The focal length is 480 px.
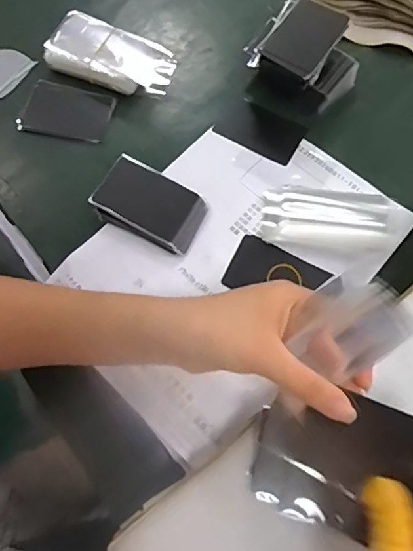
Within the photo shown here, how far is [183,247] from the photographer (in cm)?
42.2

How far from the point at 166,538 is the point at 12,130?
379mm

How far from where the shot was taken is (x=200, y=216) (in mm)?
429

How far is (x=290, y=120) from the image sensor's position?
0.481 metres

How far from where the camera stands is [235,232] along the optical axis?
43.5cm

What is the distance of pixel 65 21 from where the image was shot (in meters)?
0.473

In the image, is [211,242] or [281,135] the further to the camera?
[281,135]

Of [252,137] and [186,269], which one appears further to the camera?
[252,137]

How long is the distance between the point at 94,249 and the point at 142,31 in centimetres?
25.7

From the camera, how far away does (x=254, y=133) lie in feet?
1.558

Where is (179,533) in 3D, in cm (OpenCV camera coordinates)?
(-1.9, 16.8, 33.3)

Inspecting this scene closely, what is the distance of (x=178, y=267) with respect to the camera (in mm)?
424

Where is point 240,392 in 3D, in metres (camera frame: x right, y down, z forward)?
(0.026, 0.090, 0.388)

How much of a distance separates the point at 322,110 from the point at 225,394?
29.9 cm

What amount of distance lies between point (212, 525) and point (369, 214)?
0.287 metres

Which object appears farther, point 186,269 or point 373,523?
point 186,269

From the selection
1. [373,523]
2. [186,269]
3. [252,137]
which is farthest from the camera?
[252,137]

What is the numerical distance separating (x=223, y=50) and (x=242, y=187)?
6.79 inches

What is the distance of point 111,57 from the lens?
46.4 centimetres

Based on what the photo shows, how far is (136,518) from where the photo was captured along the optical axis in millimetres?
334

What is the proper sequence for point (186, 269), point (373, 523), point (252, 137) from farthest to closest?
point (252, 137) > point (186, 269) > point (373, 523)

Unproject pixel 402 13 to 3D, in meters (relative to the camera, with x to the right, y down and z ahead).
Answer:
(0.215, -0.288, 0.506)

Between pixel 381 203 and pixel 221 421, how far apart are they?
24.3 centimetres
